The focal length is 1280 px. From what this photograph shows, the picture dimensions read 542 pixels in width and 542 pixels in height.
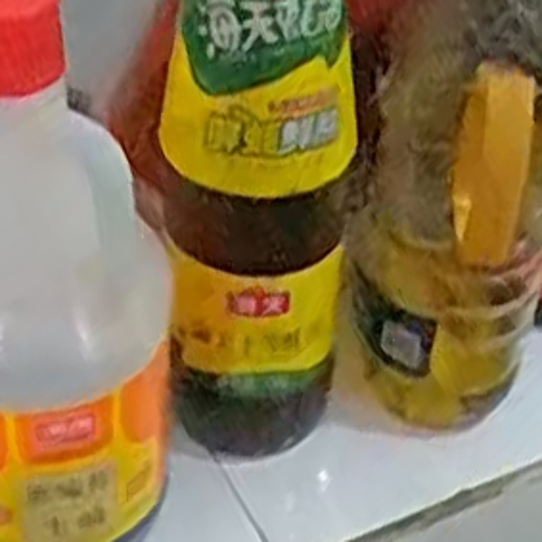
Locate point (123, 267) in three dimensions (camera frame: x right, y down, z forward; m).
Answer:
(-0.043, -0.001, 0.373)

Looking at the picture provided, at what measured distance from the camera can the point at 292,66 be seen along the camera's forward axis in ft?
1.29

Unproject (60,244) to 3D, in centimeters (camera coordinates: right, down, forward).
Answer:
(-6.1, -0.8, 37.3)

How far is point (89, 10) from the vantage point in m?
0.49

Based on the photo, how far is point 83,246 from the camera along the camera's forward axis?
1.218 feet

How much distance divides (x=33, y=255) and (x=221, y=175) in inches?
2.90

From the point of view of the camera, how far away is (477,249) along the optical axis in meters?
0.45

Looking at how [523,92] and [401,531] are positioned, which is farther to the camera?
[401,531]

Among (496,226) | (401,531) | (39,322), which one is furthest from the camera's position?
(401,531)

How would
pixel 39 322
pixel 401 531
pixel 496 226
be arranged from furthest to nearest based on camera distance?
pixel 401 531 → pixel 496 226 → pixel 39 322

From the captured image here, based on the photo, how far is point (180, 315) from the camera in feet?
1.49

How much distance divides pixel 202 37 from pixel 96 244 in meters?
0.07

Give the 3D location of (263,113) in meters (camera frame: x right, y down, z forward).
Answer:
(-0.002, -0.049, 0.403)

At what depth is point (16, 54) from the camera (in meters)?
0.35

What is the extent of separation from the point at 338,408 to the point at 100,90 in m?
0.16

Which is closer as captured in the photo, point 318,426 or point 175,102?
point 175,102

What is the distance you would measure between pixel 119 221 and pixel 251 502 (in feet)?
0.65

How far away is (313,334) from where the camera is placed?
0.47 m

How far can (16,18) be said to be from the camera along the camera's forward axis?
0.33 metres

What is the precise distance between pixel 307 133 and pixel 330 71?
0.02 metres

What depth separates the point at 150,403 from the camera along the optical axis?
1.364ft

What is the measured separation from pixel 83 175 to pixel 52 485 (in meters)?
0.11

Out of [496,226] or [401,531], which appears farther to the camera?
[401,531]
